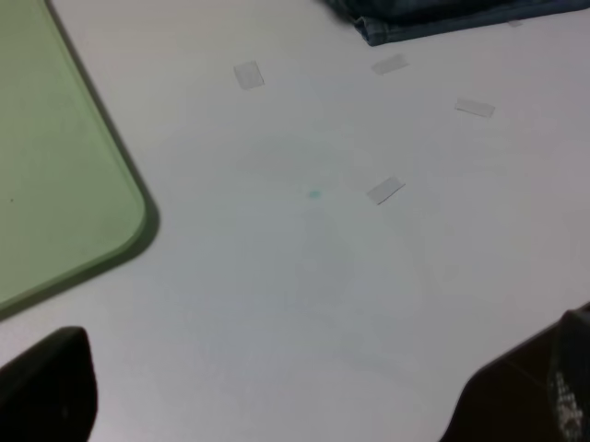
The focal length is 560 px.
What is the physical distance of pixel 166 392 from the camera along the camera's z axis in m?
0.305

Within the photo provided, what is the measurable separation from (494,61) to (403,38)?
0.074m

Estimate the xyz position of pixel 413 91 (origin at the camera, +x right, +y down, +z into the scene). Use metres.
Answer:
(0.094, -0.095, 0.433)

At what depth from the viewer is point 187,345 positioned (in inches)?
12.61

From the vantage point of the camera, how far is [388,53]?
454 mm

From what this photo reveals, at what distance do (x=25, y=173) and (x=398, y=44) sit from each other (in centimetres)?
29.8

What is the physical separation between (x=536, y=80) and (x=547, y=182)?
10.0cm

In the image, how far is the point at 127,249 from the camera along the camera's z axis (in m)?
0.348

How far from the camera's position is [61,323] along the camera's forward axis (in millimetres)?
322

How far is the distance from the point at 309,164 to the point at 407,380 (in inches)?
6.32

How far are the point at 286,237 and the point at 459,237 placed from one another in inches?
4.38

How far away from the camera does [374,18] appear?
44.9 cm

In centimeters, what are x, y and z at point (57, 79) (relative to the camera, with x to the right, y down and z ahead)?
(-17.5, -10.2, 42.3)

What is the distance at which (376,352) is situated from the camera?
31.8 cm

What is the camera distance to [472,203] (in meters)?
0.376

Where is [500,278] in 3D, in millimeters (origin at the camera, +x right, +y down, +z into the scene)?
(128, 39, 345)

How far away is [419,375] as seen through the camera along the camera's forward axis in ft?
1.020

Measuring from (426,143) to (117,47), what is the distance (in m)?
0.257
